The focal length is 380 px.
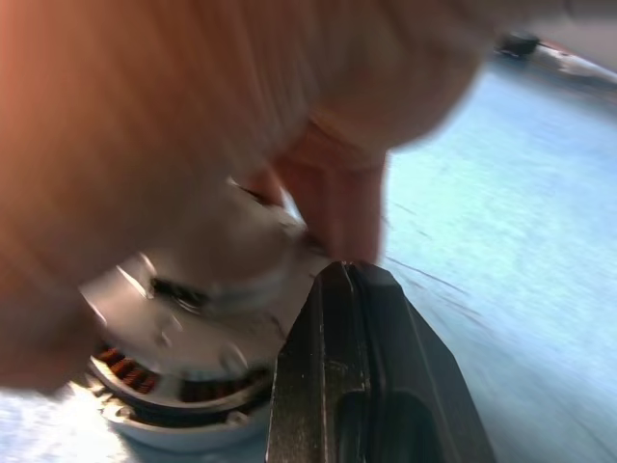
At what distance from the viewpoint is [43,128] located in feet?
0.205

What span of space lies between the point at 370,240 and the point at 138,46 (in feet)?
0.260

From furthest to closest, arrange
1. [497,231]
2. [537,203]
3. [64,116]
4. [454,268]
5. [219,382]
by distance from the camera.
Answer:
[537,203]
[497,231]
[454,268]
[219,382]
[64,116]

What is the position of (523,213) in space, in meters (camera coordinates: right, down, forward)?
(0.144, -0.013, 0.248)

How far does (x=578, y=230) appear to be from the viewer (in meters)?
0.245

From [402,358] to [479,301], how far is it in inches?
5.89

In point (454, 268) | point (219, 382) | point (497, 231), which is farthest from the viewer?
point (497, 231)

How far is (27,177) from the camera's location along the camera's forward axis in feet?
0.204

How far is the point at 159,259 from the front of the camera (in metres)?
0.110

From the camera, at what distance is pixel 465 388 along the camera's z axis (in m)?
0.061

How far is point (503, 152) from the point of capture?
0.297m

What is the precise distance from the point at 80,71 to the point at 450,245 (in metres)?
0.198

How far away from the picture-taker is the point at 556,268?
218mm

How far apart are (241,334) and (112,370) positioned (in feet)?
0.111

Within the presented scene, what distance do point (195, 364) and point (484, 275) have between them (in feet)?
0.546

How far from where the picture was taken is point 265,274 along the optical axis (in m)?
0.108

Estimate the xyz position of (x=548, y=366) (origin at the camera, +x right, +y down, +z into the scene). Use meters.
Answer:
(0.112, 0.060, 0.173)

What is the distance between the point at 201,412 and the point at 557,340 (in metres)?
0.172

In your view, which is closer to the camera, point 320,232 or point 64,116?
point 64,116

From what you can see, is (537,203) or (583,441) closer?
(583,441)

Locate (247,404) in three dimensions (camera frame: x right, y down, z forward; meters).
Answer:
(-0.015, 0.044, 0.098)

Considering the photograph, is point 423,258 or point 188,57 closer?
point 188,57

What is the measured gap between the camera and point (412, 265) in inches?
7.90
